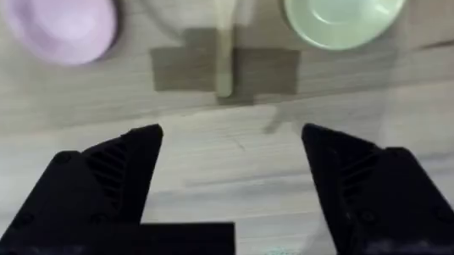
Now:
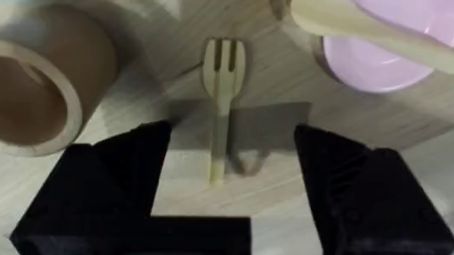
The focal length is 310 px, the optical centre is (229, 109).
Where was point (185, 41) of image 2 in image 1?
out of view
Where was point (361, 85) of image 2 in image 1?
[39, 53]
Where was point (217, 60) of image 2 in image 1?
out of view
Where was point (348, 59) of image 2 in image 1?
[30, 29]
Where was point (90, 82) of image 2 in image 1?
out of view
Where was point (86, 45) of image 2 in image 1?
out of view
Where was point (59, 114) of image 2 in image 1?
out of view
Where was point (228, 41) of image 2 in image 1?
out of view
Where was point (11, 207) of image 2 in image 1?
out of view
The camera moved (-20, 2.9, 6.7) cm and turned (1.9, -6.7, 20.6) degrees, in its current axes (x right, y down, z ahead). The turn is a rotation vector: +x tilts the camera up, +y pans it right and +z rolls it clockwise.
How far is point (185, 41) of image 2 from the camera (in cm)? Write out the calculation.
In image 1: out of view, so can't triangulate
Depth by eye ≈ 17.8 cm
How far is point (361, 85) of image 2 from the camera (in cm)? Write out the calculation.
In image 1: (39, 53)
Lens distortion: small
Corrected for the turn = (39, 53) rotated by (-1.9, 6.7, -20.6) degrees = (80, 126)
Disparity in x = 80 − 361 = -281 px
Pixels from centre = 80 − 229 = -149 px
Depth = (focal length × move right − pixels from centre × move ahead) ÷ disparity = (310 × (-20) − (-149) × 6.7) ÷ (-281) = (-6200 − (-998.3)) ÷ (-281) = -5201.7 ÷ (-281) = 18.5 cm
